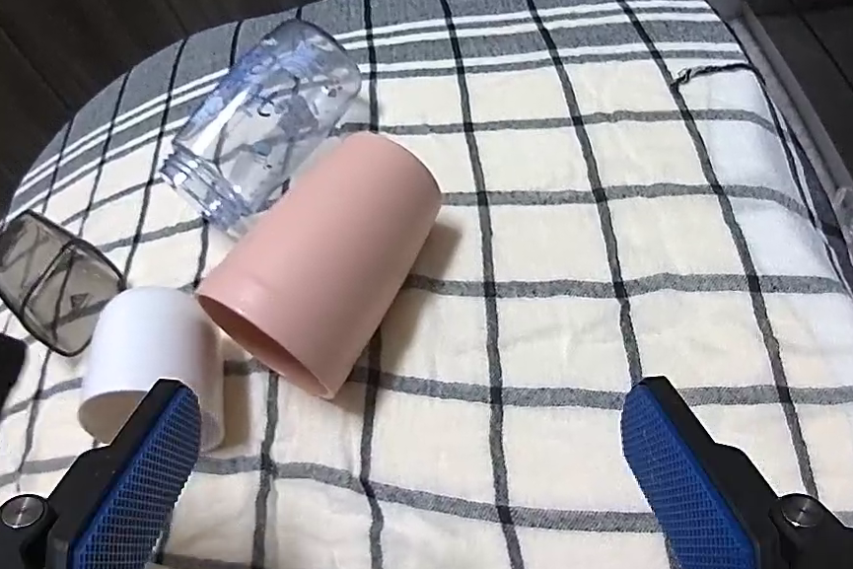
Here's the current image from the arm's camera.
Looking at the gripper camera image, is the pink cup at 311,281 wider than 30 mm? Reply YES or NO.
YES.
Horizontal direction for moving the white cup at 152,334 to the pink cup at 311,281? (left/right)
right
